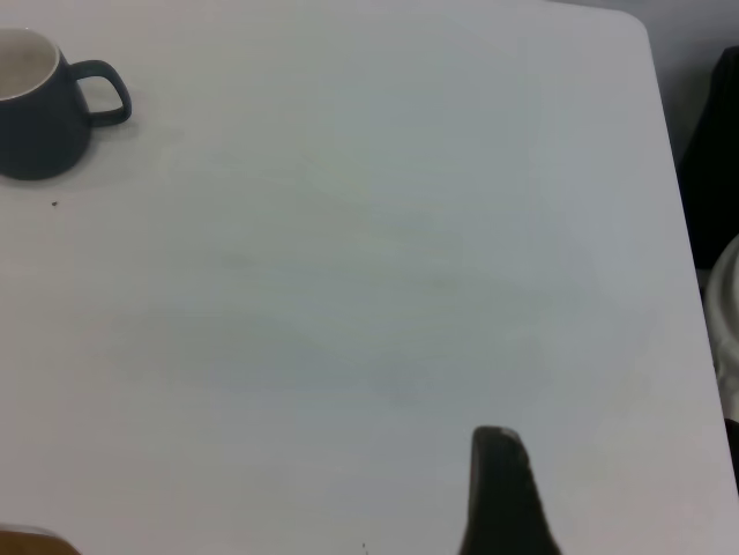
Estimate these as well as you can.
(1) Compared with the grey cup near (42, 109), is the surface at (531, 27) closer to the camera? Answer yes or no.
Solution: No
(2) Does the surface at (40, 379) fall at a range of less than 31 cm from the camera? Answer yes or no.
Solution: No
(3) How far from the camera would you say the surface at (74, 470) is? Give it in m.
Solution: 0.452 m or so.
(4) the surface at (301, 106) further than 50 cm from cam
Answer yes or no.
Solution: Yes
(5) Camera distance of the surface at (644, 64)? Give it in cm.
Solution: Maybe 68.1 cm.
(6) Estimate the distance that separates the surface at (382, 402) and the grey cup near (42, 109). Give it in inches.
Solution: Roughly 12.3 in in a straight line.
